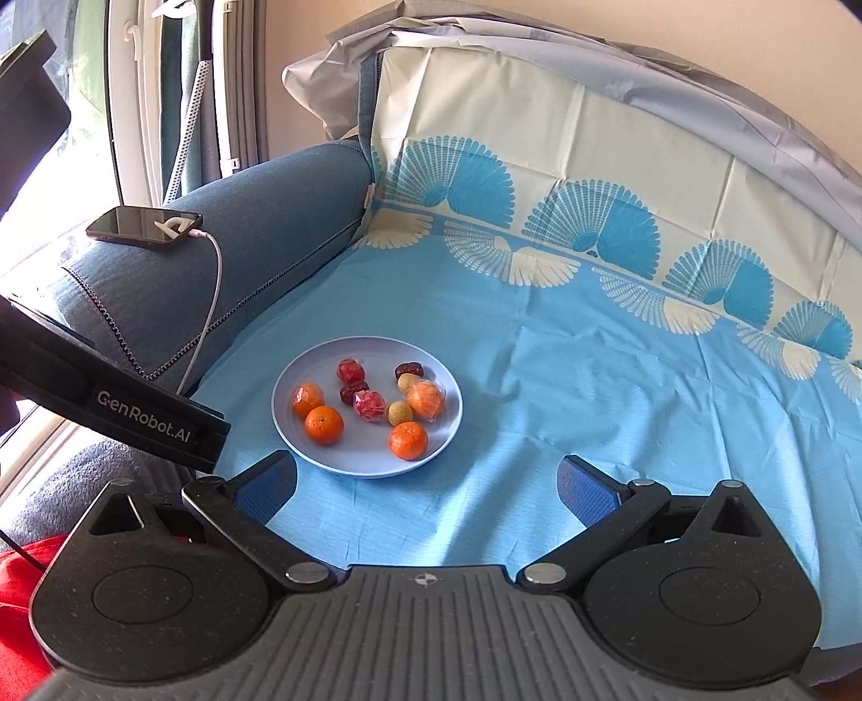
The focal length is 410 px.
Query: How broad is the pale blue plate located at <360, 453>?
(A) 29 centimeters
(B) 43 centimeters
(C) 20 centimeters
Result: C
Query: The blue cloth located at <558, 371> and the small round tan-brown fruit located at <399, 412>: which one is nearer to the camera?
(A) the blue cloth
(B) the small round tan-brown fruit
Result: B
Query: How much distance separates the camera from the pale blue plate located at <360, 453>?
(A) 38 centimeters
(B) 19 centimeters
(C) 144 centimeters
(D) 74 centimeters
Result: A
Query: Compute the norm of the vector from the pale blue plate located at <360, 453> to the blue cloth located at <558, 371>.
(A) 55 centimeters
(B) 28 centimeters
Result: B
